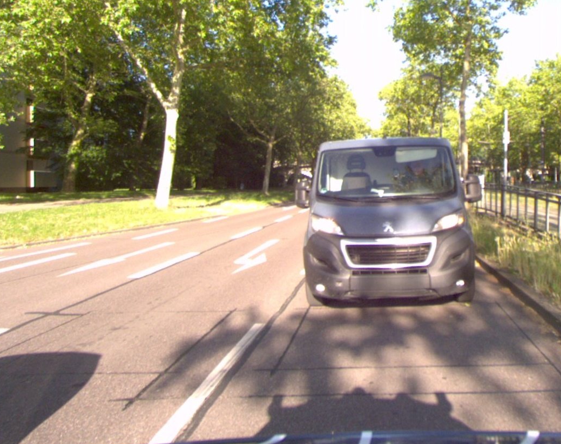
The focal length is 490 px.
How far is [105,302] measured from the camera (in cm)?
808

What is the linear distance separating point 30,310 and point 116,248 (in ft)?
22.1

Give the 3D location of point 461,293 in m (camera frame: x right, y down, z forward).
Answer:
(2.04, 0.81, 5.29)

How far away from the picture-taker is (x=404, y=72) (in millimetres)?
25850

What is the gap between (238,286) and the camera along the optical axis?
854 centimetres

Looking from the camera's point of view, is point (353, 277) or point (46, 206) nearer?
point (353, 277)

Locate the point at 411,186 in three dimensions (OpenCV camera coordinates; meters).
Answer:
(1.96, -0.52, 7.01)

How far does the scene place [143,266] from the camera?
11339 millimetres

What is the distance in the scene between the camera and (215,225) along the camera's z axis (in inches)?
812

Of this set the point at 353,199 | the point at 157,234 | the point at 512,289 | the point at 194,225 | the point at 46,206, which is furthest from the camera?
the point at 46,206

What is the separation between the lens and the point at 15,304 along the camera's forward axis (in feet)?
27.5

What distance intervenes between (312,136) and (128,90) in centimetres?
1987

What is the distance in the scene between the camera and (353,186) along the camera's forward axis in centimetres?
723

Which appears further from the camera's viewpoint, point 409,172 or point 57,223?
point 57,223

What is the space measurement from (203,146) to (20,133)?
14622 mm

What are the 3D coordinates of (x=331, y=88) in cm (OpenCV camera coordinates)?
(408, -1017, 3689)

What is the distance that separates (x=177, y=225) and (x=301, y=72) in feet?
30.9

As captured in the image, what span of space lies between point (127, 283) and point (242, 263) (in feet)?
7.84

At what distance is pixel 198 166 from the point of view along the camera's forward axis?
48.5 metres

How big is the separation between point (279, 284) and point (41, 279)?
15.7 ft

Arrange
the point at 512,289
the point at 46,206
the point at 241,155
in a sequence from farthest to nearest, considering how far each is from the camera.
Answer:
the point at 241,155
the point at 46,206
the point at 512,289

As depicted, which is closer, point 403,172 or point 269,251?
point 403,172

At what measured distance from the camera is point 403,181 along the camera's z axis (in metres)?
7.30
